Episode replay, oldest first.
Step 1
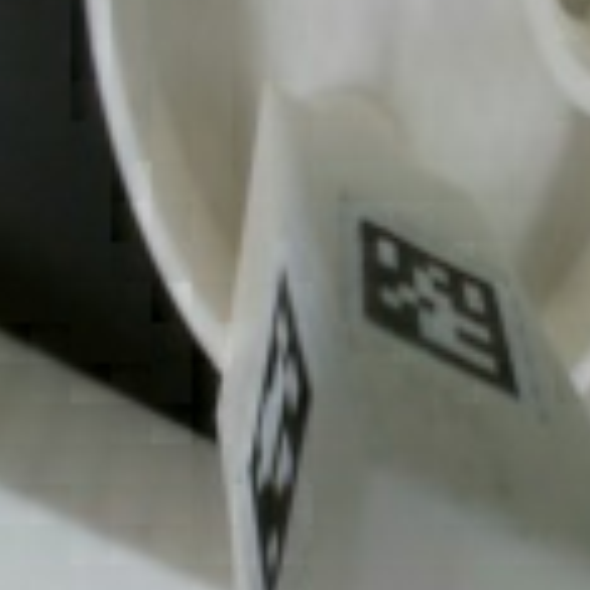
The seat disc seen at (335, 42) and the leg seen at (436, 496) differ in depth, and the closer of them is the leg.
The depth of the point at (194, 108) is 0.151 m.
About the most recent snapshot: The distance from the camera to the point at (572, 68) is 0.126 m.
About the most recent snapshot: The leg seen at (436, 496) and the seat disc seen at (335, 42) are 0.083 m apart.
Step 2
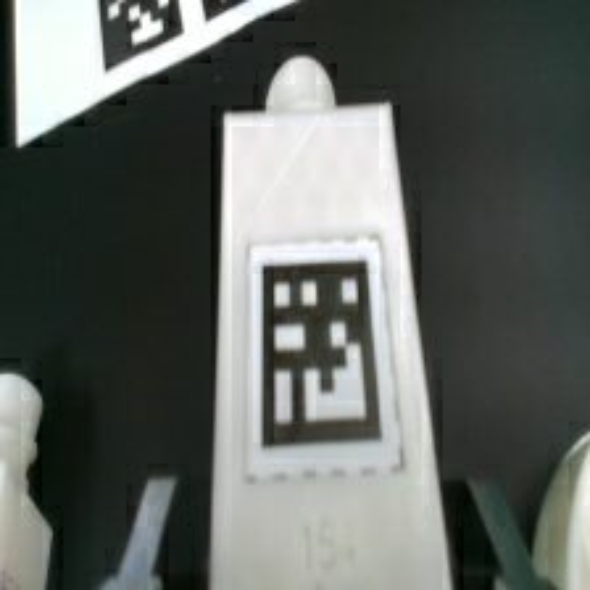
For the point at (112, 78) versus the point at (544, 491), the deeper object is the point at (112, 78).
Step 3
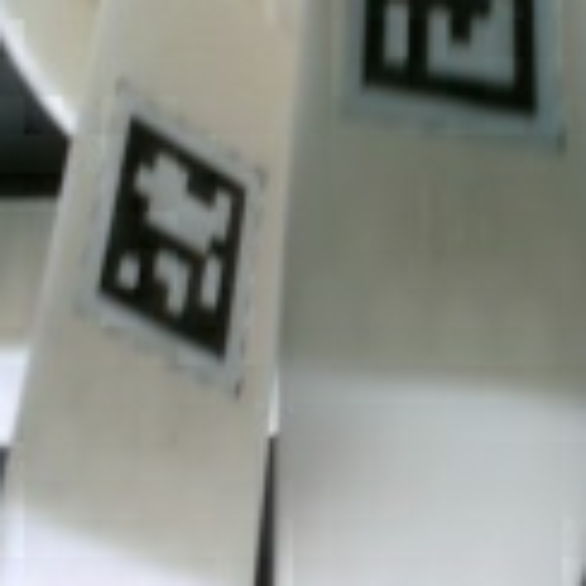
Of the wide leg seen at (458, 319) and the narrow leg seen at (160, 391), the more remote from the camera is the narrow leg.
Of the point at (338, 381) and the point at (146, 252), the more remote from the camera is the point at (146, 252).
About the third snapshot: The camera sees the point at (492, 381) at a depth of 0.076 m.
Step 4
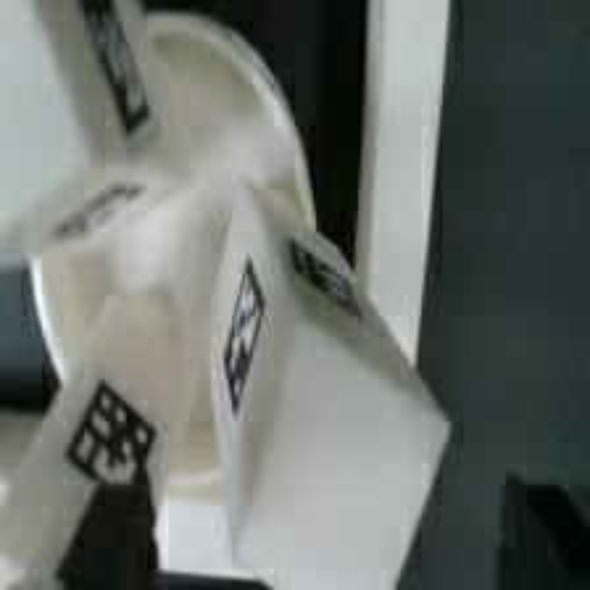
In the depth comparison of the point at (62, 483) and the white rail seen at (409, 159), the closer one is the point at (62, 483).
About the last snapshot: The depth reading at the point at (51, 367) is 0.184 m.
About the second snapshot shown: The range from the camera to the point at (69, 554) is 0.176 m.
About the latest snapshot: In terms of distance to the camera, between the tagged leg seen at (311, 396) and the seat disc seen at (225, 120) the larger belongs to the seat disc.
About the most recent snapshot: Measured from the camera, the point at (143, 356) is 0.139 m away.
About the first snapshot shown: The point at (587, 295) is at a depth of 0.145 m.
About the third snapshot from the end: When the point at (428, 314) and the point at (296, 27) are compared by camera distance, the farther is the point at (296, 27).
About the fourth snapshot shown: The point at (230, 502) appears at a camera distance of 0.098 m.
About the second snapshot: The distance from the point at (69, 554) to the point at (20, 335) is 0.071 m.
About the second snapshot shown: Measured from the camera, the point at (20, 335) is 0.206 m away.
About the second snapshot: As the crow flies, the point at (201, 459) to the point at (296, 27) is 0.148 m.
